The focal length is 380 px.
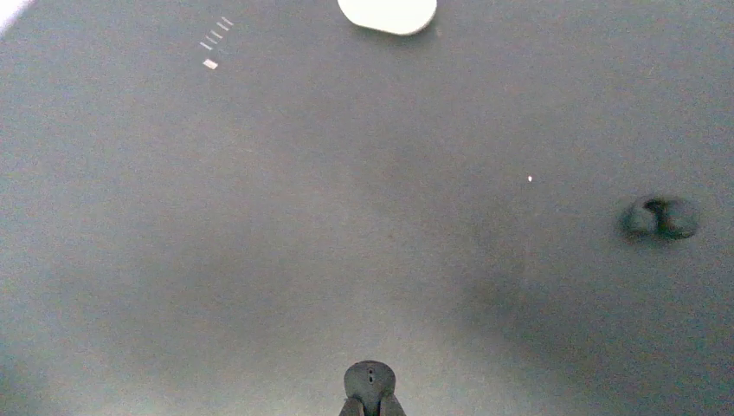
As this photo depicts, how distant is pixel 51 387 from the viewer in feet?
0.779

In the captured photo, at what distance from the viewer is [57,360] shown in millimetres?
243

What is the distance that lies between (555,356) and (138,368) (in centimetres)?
23.5

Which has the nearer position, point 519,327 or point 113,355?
point 519,327

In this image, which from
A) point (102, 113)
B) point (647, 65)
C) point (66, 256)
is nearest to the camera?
point (647, 65)

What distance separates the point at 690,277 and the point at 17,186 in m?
0.459

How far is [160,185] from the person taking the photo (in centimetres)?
26.8

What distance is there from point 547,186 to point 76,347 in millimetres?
307

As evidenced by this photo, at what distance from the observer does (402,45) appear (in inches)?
9.97

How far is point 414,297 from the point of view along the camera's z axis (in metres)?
0.200

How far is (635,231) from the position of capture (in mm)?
183

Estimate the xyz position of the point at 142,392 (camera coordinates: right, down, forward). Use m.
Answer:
(-0.131, 0.109, 0.221)

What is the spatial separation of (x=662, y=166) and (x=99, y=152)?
1.241 ft

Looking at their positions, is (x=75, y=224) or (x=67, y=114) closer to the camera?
(x=75, y=224)

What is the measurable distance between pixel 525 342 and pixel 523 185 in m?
0.081

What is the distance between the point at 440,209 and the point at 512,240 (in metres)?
0.042

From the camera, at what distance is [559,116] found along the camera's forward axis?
0.211m

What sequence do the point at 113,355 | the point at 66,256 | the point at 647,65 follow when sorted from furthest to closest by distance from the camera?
the point at 66,256 → the point at 113,355 → the point at 647,65

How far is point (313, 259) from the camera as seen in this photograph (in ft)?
0.725

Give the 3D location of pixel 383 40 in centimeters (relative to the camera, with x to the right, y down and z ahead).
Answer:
(1.4, -11.7, 25.9)

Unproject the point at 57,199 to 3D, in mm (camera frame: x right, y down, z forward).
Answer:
(-238, -7, 289)

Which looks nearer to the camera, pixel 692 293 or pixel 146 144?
pixel 692 293

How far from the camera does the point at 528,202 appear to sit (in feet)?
0.659
